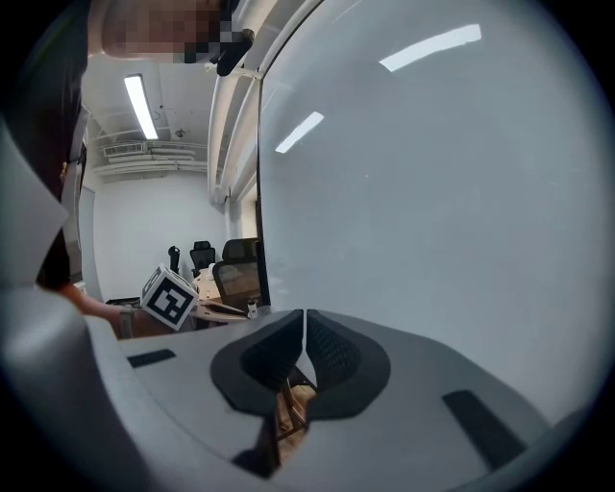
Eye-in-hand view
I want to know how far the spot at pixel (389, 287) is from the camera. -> about 11.9 centimetres
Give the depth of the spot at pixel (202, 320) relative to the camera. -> about 18.5 centimetres
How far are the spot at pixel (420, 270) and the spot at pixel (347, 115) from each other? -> about 17.2 centimetres
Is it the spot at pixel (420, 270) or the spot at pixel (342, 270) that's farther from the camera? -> the spot at pixel (342, 270)
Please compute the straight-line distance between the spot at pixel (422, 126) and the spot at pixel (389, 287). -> about 13.9 centimetres
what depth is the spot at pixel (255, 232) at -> about 235.4 centimetres
